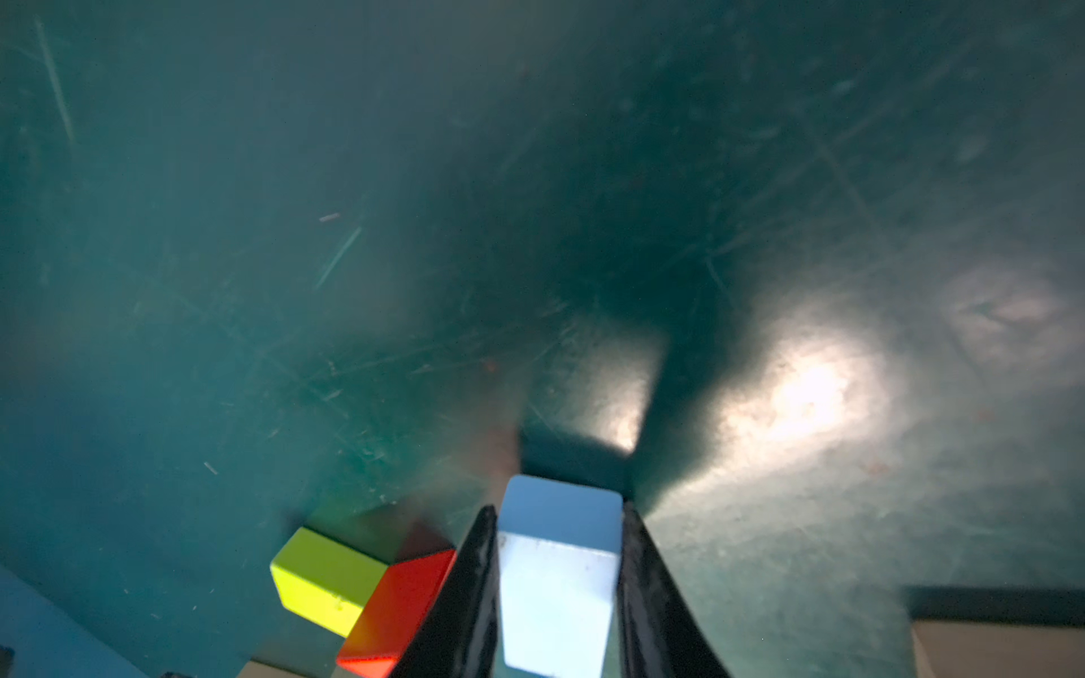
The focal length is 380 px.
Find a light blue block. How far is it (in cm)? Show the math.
Pixel: (559, 521)
Opposite edges: (500, 571), (615, 587)
Size in the image = √((615 − 500)² + (587 − 571)²) = 116 px
Actual size ≈ 2.5 cm
Distance = focal length × actual size / size in the image = 380 × 2.5 / 116 = 8.2 cm
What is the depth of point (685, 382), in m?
0.075
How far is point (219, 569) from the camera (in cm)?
18.8
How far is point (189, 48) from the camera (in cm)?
7.5
